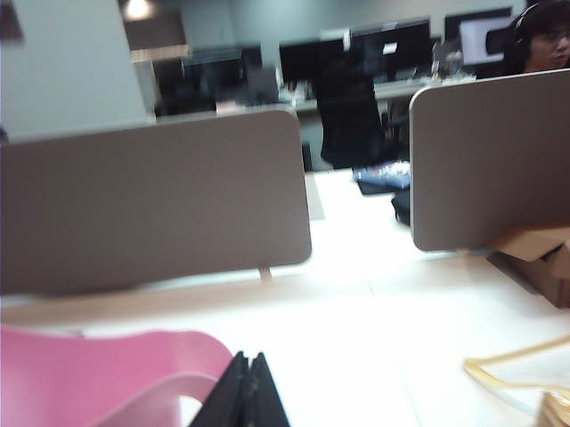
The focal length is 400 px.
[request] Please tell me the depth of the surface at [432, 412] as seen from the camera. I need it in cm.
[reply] 49.7cm
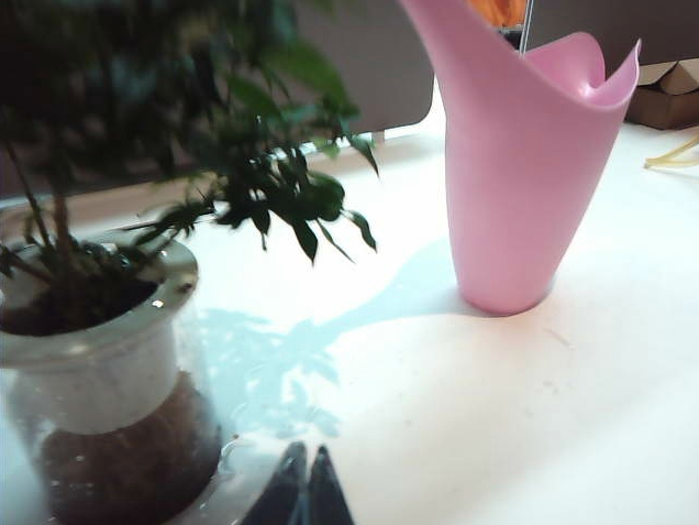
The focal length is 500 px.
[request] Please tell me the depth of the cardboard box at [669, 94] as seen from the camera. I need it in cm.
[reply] 87.8cm
